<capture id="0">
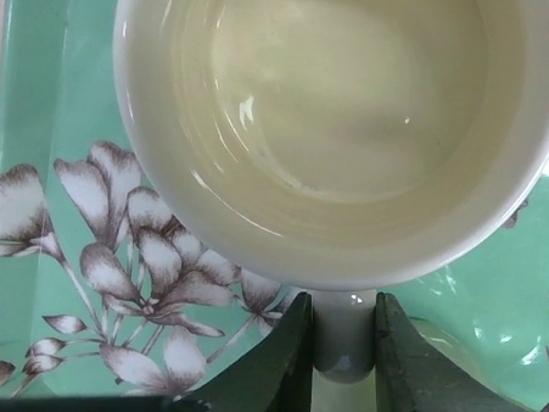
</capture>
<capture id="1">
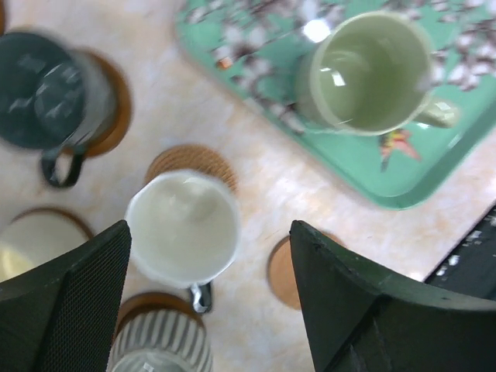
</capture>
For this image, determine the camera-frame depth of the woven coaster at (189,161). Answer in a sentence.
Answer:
From the viewpoint of this photo, the woven coaster at (189,161) is 34.4 centimeters away.
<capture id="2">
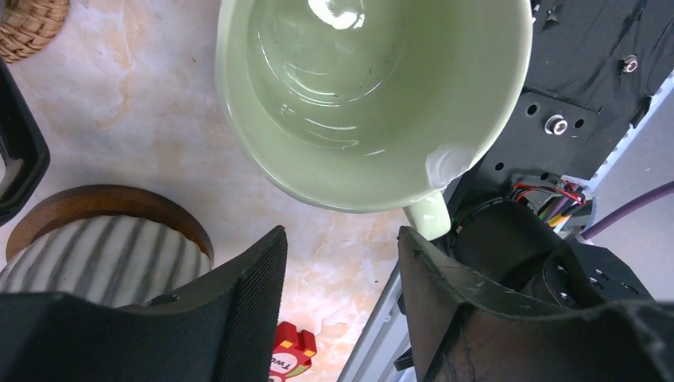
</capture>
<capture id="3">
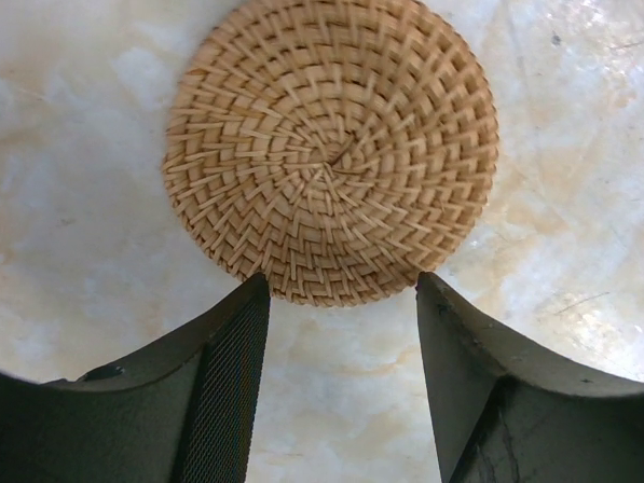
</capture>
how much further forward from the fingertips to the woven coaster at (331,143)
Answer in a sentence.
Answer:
The approach-axis offset between the TCP and the woven coaster at (331,143) is 2.5 centimeters.
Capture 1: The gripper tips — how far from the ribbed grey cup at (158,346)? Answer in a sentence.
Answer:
From the end effector fingertips to the ribbed grey cup at (158,346) it is 19.3 centimeters.
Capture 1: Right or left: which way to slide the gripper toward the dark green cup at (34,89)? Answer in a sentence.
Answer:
Measured against the claw, the dark green cup at (34,89) lies left.
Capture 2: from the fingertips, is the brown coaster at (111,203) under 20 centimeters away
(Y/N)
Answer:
Y
